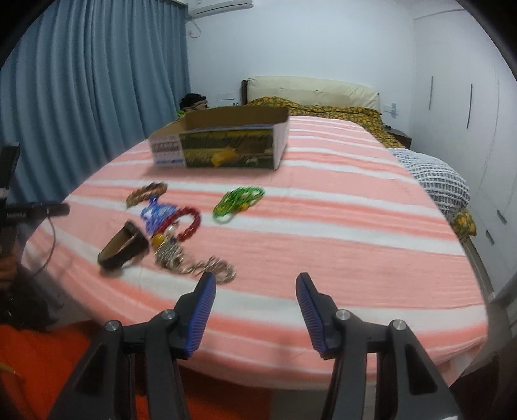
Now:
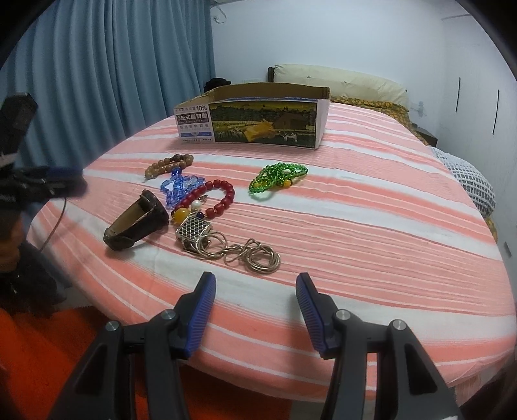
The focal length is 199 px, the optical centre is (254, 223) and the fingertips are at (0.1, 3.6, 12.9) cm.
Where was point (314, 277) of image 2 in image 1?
[265, 285]
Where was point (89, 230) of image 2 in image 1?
[82, 254]
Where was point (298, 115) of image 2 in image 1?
[257, 140]
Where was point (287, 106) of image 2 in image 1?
[247, 133]
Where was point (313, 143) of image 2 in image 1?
[272, 165]
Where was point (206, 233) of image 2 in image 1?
[179, 253]
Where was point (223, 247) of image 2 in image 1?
[192, 264]
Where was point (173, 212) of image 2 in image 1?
[152, 237]
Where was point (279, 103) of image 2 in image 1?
[239, 131]
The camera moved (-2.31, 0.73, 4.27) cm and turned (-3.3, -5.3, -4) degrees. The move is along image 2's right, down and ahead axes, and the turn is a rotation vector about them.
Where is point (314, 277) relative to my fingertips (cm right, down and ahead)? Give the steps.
Same point in image 1: (265, 285)
Lens distortion: too large to triangulate
Depth ≈ 13.5 cm
Right of the camera ≈ 4.3 cm
Down from the camera ≈ 3.9 cm
Offset = (right, down, depth) - fingertips = (4.3, 3.9, 13.5) - (0.1, 3.6, 12.9) = (4.2, 0.3, 0.6) cm
If I closed now, would that point be between the fingertips? maybe
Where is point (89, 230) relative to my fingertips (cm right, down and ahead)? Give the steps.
Same point in image 1: (82, 254)
Lens distortion: too large to triangulate
Depth ≈ 19.0 cm
Right of the camera ≈ -21.2 cm
Down from the camera ≈ 0.9 cm
Offset = (right, down, depth) - fingertips = (-21.2, 0.9, 19.0) - (0.1, 3.6, 12.9) = (-21.3, -2.7, 6.1) cm
If I closed now, would that point be between the fingertips? no
